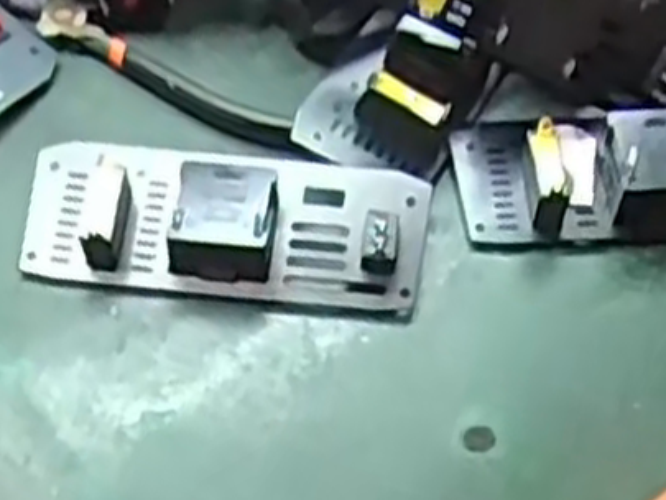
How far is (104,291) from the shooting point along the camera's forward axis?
1.426ft

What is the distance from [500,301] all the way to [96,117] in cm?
17.2

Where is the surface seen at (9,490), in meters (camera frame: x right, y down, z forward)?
(-0.102, 0.076, 0.386)

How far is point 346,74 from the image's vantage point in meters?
0.478

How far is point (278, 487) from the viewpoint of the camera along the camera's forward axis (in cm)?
38.9

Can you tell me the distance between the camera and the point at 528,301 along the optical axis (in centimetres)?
43.4

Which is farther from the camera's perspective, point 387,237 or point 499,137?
point 499,137

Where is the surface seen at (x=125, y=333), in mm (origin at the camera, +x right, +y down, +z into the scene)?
(-71, 29, 426)

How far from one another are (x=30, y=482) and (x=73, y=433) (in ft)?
0.071

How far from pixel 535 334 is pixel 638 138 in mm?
85

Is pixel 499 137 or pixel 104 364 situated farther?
pixel 499 137

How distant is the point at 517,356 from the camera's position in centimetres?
41.7

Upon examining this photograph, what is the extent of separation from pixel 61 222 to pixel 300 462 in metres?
0.126

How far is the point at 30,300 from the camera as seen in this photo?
1.421ft

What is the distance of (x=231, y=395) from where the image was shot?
1.340 ft

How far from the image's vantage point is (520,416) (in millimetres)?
406

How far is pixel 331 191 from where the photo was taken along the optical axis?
45.1 cm

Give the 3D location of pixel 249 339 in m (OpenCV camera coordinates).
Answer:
(-0.029, 0.031, 0.425)

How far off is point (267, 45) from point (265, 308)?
128mm

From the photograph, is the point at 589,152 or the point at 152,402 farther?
the point at 589,152

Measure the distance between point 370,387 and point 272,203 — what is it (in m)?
0.075
